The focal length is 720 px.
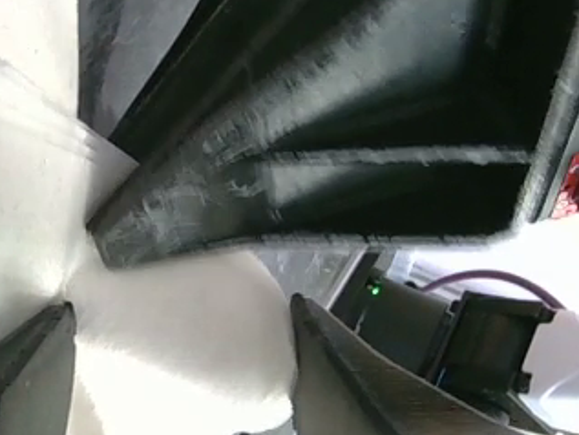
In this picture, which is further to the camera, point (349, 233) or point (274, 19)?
point (349, 233)

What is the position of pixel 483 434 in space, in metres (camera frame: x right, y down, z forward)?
(0.023, 0.026, 0.089)

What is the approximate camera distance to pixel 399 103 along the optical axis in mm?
123

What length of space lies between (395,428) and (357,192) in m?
0.06

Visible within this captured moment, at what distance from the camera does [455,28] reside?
0.11m

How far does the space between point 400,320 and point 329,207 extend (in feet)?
1.26

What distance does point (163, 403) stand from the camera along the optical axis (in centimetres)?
14.7

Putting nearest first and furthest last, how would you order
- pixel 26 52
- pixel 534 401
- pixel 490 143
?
pixel 26 52
pixel 490 143
pixel 534 401

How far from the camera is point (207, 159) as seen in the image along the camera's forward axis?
0.12m

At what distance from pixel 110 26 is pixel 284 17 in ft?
0.13

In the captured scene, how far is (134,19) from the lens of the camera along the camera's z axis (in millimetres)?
140

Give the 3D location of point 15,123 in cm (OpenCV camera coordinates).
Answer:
(-4.1, -1.4, 10.2)

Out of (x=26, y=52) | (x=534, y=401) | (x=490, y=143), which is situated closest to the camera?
(x=26, y=52)

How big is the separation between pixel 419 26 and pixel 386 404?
55 mm

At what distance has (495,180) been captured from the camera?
135 mm

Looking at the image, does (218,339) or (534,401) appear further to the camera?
(534,401)

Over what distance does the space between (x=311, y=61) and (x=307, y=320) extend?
5.1cm

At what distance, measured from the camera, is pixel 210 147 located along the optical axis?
0.388 feet

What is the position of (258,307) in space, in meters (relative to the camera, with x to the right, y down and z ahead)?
(-0.007, 0.018, 0.146)

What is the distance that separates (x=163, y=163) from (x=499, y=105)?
5.7cm

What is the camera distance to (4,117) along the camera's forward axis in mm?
99

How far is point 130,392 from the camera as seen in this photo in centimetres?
14.5
